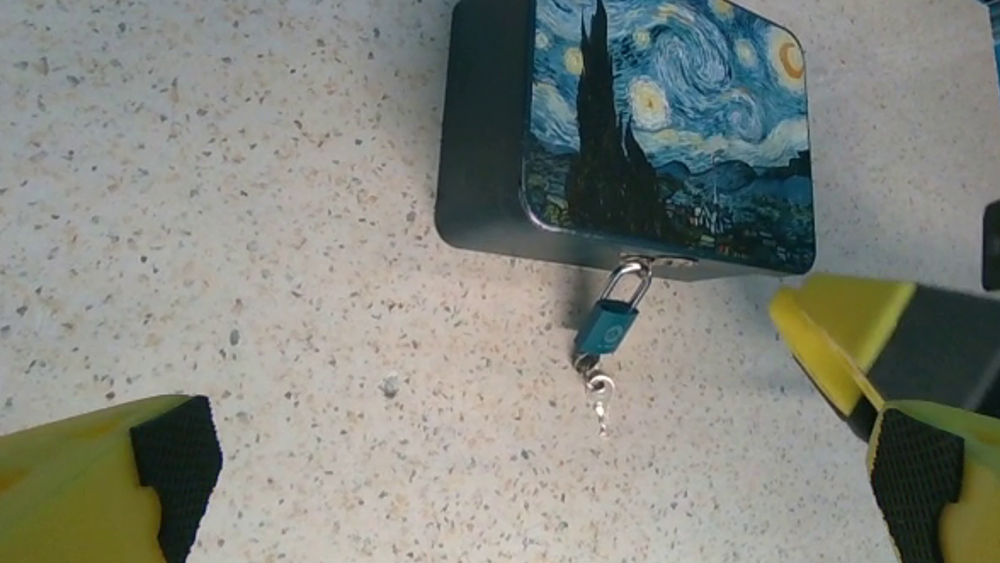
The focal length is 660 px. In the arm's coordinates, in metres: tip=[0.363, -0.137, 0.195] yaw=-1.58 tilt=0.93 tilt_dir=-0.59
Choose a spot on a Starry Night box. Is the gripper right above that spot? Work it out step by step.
Starry Night box: at (665, 106)
Spot straight below the gripper: (243, 392)
Offset right in the image ≈ 0.140 m
Offset up in the image ≈ 0.116 m
Image right, in the arm's axes = (cos(yaw), sin(yaw)) = (cos(-1.58), sin(-1.58)) = (-0.009, -1.000)
Image up, in the arm's axes = (-sin(yaw), cos(yaw)) = (1.000, -0.009)
Move = offset right · image right + offset up · image up = 0.140 · (-0.009, -1.000) + 0.116 · (1.000, -0.009) = (0.115, -0.141) m
Target = tip + move = (0.363, -0.137) + (0.115, -0.141) = (0.478, -0.278) m
Distance to move = √(0.115² + (-0.141)²) = 0.182 m
Lined up (within 0.02 m)? 0.182 ≥ 0.02, so no
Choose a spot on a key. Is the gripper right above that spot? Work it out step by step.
Key: at (597, 405)
Spot straight below the gripper: (243, 392)
Offset right in the image ≈ 0.164 m
Offset up in the image ≈ -0.008 m
Image right, in the arm's axes = (cos(yaw), sin(yaw)) = (cos(-1.58), sin(-1.58)) = (-0.009, -1.000)
Image up, in the arm's axes = (-sin(yaw), cos(yaw)) = (1.000, -0.009)
Move = offset right · image right + offset up · image up = 0.164 · (-0.009, -1.000) + (-0.008) · (1.000, -0.009) = (-0.009, -0.164) m
Target = tip + move = (0.363, -0.137) + (-0.009, -0.164) = (0.354, -0.301) m
Distance to move = √((-0.009)² + (-0.164)²) = 0.164 m
Lined up (within 0.02 m)? 0.164 ≥ 0.02, so no
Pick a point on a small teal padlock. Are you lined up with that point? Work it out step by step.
Small teal padlock: at (606, 324)
Spot straight below the gripper: (243, 392)
Offset right in the image ≈ 0.148 m
Offset up in the image ≈ 0.029 m
Image right, in the arm's axes = (cos(yaw), sin(yaw)) = (cos(-1.58), sin(-1.58)) = (-0.009, -1.000)
Image up, in the arm's axes = (-sin(yaw), cos(yaw)) = (1.000, -0.009)
Move = offset right · image right + offset up · image up = 0.148 · (-0.009, -1.000) + 0.029 · (1.000, -0.009) = (0.028, -0.148) m
Target = tip + move = (0.363, -0.137) + (0.028, -0.148) = (0.391, -0.285) m
Distance to move = √(0.028² + (-0.148)²) = 0.151 m
Lined up (within 0.02 m)? 0.151 ≥ 0.02, so no
